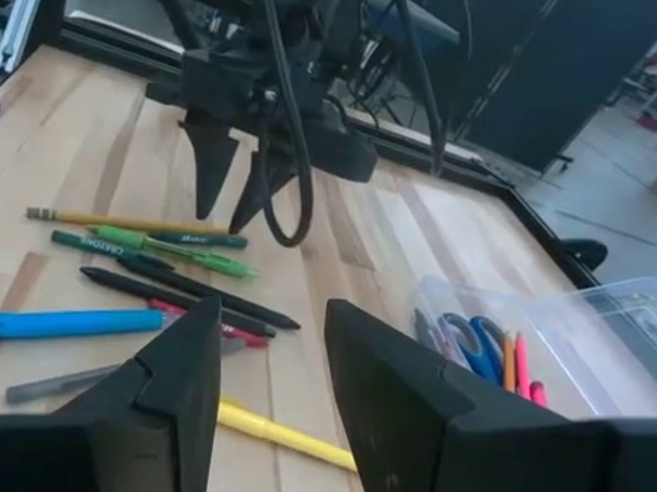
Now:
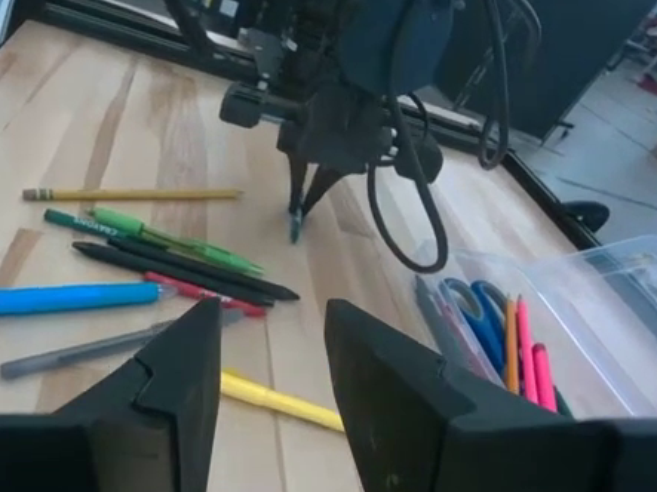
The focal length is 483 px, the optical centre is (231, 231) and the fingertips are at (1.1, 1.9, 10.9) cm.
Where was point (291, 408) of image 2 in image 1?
[290, 440]
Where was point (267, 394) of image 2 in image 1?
[267, 426]
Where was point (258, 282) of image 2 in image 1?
[260, 309]
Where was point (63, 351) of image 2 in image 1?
[67, 378]
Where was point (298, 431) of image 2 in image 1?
[297, 464]
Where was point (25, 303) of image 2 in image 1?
[33, 327]
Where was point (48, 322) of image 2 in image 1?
[54, 346]
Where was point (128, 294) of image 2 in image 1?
[133, 320]
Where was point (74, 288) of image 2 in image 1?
[81, 314]
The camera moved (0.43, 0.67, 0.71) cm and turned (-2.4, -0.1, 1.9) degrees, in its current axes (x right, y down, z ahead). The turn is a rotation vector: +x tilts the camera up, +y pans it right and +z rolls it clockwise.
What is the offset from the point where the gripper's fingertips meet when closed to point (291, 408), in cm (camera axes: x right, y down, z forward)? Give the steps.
Match in image 1: (290, 440)
Lens distortion: small
Without the rotation = (290, 440) rotated by (2.4, 0.1, -1.9) degrees = (296, 414)
Parallax in y = 414 - 408 = 6 px, too small to triangulate
Depth by eye ≈ 28.1 cm
Right of the camera = (x - centre x) × depth / focal length = (291 - 231) × 28.1 / 483 = 3.5 cm
Down from the camera = (y - centre y) × depth / focal length = (408 - 231) × 28.1 / 483 = 10.3 cm
From the fingertips = (right, down, depth) - fingertips = (3.5, 10.3, 28.1) - (1.1, 1.9, 10.9) = (2.4, 8.4, 17.2) cm
Between the fingers? no
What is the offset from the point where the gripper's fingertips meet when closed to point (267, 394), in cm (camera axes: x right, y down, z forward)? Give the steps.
Match in image 1: (267, 426)
Lens distortion: small
Without the rotation = (267, 426) rotated by (2.4, 0.1, -1.9) degrees = (273, 402)
Parallax in y = 402 - 394 = 8 px, too small to triangulate
Depth by eye ≈ 28.0 cm
Right of the camera = (x - centre x) × depth / focal length = (267 - 231) × 28.0 / 483 = 2.1 cm
Down from the camera = (y - centre y) × depth / focal length = (394 - 231) × 28.0 / 483 = 9.4 cm
From the fingertips = (right, down, depth) - fingertips = (2.1, 9.4, 28.0) - (1.1, 1.9, 10.9) = (1.0, 7.5, 17.1) cm
Between the fingers? no
